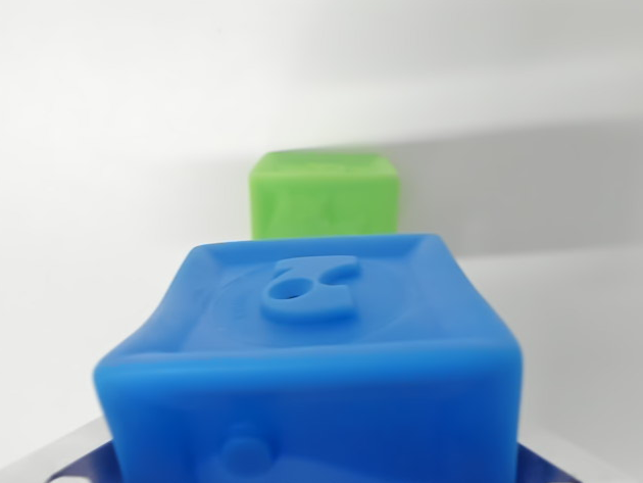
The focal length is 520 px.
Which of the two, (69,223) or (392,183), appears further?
(69,223)

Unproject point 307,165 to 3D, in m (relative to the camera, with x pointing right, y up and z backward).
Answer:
(-0.005, 0.029, -0.198)

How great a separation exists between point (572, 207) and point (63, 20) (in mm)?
234

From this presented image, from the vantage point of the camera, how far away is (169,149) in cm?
23.1

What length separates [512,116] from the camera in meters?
0.224

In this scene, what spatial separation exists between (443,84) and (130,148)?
0.457 ft

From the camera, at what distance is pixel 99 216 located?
9.44 inches

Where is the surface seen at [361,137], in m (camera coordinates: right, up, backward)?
(0.018, 0.046, -0.228)

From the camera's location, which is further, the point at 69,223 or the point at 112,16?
the point at 69,223

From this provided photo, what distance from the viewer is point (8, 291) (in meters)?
0.251

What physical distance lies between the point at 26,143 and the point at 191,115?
0.074 metres

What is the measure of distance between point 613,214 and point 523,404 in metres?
0.104

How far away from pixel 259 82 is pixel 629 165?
0.167m

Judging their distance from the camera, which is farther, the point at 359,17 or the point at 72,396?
the point at 72,396

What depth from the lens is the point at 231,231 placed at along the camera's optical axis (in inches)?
9.47

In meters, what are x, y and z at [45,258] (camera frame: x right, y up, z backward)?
(-0.129, -0.008, -0.246)

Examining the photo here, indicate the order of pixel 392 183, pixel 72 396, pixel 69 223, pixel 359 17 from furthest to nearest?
pixel 72 396
pixel 69 223
pixel 359 17
pixel 392 183

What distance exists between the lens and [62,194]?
0.237 m

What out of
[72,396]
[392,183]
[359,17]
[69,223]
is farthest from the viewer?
[72,396]

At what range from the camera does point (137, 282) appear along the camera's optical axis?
249 mm

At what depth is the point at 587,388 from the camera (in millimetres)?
261

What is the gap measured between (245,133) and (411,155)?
7.4 centimetres

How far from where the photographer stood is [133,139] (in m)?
0.230
